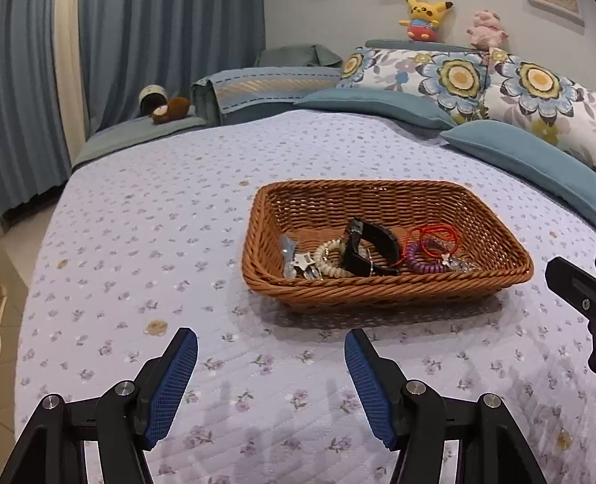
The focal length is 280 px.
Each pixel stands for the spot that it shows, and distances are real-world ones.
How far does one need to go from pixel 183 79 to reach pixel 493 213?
2.20 meters

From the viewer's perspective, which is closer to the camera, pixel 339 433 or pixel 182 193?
pixel 339 433

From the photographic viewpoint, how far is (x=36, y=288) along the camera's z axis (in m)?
0.24

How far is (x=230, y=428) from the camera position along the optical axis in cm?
14.8

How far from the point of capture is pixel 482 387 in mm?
165

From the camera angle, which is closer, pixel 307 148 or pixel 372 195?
pixel 372 195

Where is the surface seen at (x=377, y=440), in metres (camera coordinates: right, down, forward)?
(0.056, 0.129, 0.143)

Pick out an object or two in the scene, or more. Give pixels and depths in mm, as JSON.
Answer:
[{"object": "wicker basket", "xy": [386, 288], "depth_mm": 193}]

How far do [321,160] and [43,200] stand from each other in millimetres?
2532

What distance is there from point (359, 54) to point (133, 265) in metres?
1.37

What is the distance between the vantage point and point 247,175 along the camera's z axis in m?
0.52

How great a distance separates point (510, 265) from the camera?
0.23 meters

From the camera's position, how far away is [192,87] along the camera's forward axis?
1215 mm

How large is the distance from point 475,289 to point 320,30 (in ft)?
6.70

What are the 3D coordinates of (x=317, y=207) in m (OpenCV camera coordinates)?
(0.025, -0.043, 0.346)

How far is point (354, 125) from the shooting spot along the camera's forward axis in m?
0.81

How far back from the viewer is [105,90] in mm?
1460
